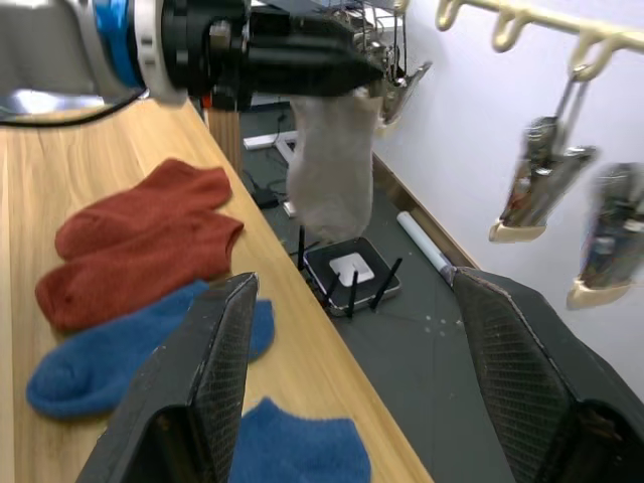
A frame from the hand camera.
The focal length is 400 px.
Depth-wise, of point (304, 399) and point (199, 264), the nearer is point (304, 399).
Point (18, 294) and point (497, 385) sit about 39 cm from each other.
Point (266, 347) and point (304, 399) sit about 5 cm from each other.
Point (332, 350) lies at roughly 33 cm from the camera.
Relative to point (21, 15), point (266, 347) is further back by 13 cm.
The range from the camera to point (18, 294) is 34 cm.
